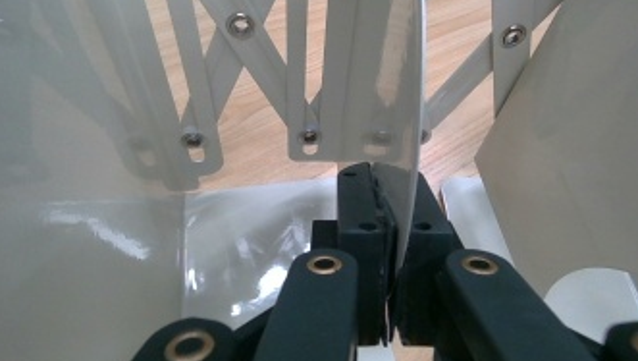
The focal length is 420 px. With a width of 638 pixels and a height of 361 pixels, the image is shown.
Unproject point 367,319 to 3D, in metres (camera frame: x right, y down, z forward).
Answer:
(0.009, 0.026, 0.079)

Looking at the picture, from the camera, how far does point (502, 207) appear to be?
209mm

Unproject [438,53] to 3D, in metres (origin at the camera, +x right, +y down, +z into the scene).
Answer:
(0.086, -0.091, 0.295)

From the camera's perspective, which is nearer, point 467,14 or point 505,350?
point 505,350

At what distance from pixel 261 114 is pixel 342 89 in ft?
0.40

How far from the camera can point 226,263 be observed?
0.20 m

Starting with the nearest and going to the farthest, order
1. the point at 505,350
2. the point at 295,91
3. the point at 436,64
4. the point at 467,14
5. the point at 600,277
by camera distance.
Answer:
1. the point at 505,350
2. the point at 295,91
3. the point at 600,277
4. the point at 436,64
5. the point at 467,14

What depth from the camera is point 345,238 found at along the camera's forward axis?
0.08m

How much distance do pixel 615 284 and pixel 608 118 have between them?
0.327 feet

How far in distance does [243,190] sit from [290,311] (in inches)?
6.48

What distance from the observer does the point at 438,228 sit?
0.08m

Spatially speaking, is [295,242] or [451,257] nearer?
[451,257]

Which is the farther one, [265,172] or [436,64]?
[436,64]

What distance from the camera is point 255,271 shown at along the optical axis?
203mm

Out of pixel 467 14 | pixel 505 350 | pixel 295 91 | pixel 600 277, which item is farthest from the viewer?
pixel 467 14

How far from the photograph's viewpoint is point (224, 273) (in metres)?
0.20

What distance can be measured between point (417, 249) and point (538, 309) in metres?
0.02

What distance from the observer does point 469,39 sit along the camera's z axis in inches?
12.11

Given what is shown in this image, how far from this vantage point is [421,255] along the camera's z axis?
0.08m

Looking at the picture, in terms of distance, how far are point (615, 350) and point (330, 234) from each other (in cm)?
5.4

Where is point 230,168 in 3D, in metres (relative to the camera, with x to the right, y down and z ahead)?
(-0.047, -0.006, 0.226)

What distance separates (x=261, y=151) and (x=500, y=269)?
17.9 cm

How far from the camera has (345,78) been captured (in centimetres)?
13.2
